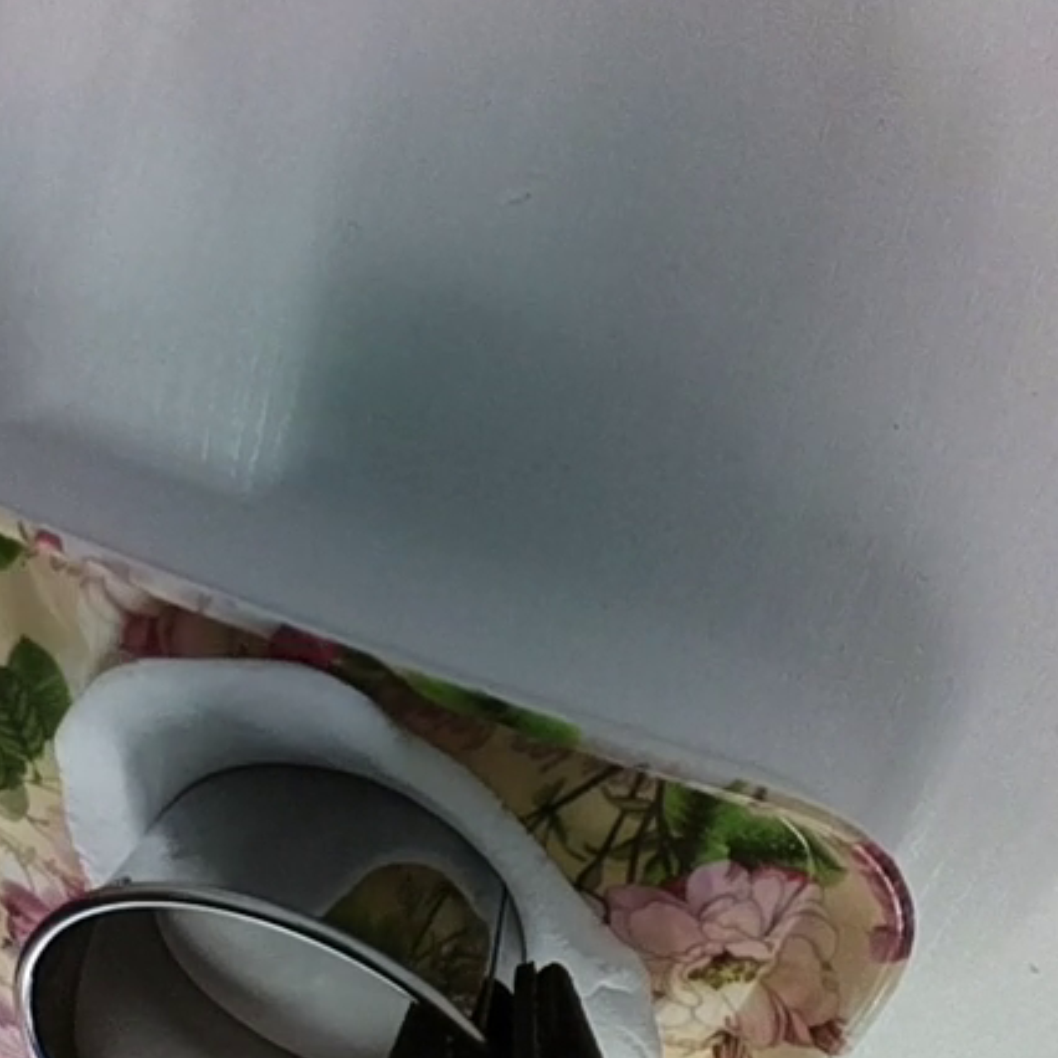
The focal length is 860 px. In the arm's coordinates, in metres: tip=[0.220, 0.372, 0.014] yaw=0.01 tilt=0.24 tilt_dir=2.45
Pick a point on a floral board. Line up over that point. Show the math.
Floral board: pixel (726, 915)
Spot straight below the gripper: (540, 943)
Offset right in the picture ≈ 0.024 m
Offset up in the picture ≈ 0.002 m
Picture right, in the arm's axes = (cos(yaw), sin(yaw)) = (cos(0.01), sin(0.01)) = (1.000, 0.010)
Picture up, in the arm's axes = (-sin(yaw), cos(yaw)) = (-0.010, 1.000)
Move = offset right × picture right + offset up × picture up = 0.024 × (1.000, 0.010) + 0.002 × (-0.010, 1.000) = (0.024, 0.002) m
New position = tip + move = (0.220, 0.372) + (0.024, 0.002) = (0.244, 0.374) m
Distance to move = √(0.024² + 0.002²) = 0.024 m
Lined up before moving (within 0.02 m)? 0.024 ≥ 0.02, so no
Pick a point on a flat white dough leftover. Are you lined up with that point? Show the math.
Flat white dough leftover: pixel (227, 714)
Spot straight below the gripper: (540, 943)
Offset right in the picture ≈ -0.038 m
Offset up in the picture ≈ 0.030 m
Picture right, in the arm's axes = (cos(yaw), sin(yaw)) = (cos(0.01), sin(0.01)) = (1.000, 0.010)
Picture up, in the arm's axes = (-sin(yaw), cos(yaw)) = (-0.010, 1.000)
Move = offset right × picture right + offset up × picture up = -0.038 × (1.000, 0.010) + 0.030 × (-0.010, 1.000) = (-0.038, 0.030) m
New position = tip + move = (0.220, 0.372) + (-0.038, 0.030) = (0.182, 0.402) m
Distance to move = √((-0.038)² + 0.030²) = 0.048 m
Lined up (within 0.02 m)? 0.048 ≥ 0.02, so no
